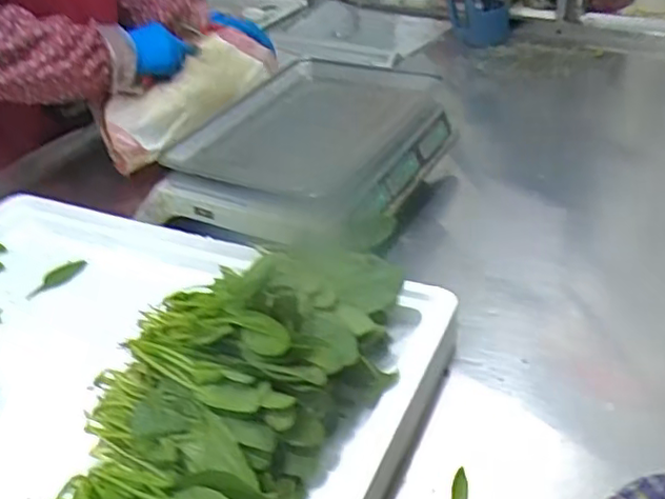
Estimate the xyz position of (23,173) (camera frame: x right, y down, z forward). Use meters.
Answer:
(-0.449, -0.111, 0.988)

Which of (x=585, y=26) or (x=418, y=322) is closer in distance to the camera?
(x=418, y=322)

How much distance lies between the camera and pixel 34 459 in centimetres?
56.3

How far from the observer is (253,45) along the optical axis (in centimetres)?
110.4

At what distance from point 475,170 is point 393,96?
695mm

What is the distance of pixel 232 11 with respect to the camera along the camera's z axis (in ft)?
5.138

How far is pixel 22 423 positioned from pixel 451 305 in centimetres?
40.1

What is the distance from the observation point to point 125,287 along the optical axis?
738 millimetres

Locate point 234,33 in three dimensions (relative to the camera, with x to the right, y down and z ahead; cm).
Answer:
(-15.8, -34.8, 109.3)

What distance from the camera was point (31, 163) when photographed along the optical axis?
985 mm

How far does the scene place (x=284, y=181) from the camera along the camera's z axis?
0.728 m

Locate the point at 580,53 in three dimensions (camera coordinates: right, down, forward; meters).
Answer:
(0.464, -0.368, 1.272)

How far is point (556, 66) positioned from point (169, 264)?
32.69 inches

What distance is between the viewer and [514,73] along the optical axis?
128.6cm

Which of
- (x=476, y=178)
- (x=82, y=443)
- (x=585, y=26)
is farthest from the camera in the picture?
(x=476, y=178)

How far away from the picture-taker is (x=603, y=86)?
1.293 m

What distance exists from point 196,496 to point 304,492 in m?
0.083

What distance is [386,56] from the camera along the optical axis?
129.1 centimetres

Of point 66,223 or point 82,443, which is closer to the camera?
point 82,443

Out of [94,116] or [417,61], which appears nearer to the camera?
[94,116]

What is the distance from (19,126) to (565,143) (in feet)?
3.411

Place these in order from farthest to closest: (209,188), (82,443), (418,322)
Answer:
1. (209,188)
2. (418,322)
3. (82,443)

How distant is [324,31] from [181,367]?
0.998 meters
